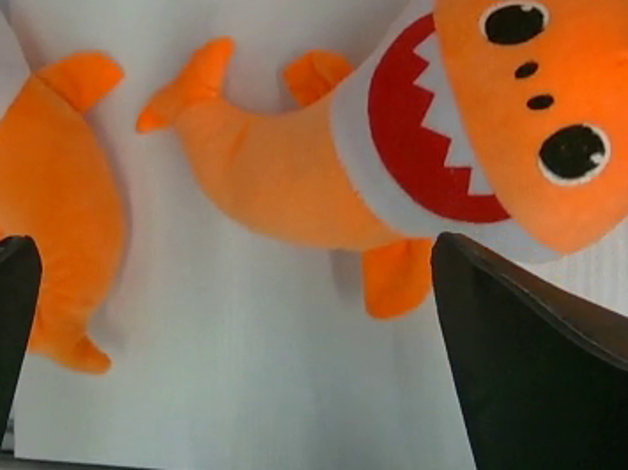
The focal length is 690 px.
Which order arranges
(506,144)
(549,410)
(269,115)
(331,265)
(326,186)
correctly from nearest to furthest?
1. (549,410)
2. (506,144)
3. (326,186)
4. (269,115)
5. (331,265)

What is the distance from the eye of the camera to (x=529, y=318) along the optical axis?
0.106 meters

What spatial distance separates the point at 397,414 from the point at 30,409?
198mm

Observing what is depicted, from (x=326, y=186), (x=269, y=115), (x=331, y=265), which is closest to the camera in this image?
(x=326, y=186)

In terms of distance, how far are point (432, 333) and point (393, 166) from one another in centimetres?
11.1

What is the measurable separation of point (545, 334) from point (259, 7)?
0.284m

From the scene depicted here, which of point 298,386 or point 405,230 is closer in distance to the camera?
point 405,230

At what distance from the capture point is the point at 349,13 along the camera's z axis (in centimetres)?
34.0

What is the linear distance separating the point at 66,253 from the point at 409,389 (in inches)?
6.99

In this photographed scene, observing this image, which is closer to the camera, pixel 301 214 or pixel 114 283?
pixel 301 214

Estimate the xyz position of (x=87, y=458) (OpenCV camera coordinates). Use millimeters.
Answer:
(-123, 121, 374)

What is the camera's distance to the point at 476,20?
0.257 metres

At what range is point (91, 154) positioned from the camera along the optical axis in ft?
1.094

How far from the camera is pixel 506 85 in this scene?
0.246 m

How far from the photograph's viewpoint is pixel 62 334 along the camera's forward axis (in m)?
0.326

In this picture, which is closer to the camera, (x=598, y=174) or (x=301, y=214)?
(x=598, y=174)

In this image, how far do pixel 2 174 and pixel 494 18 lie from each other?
0.736 feet

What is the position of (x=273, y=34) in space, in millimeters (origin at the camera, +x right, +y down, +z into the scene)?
(-21, -103, 346)

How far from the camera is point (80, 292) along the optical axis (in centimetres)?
32.7

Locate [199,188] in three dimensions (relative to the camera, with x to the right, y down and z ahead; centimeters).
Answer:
(-6.0, -2.4, 35.6)

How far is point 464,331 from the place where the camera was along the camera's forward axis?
135mm

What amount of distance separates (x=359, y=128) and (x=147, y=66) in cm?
14.4

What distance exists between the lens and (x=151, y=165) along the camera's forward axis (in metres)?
0.359
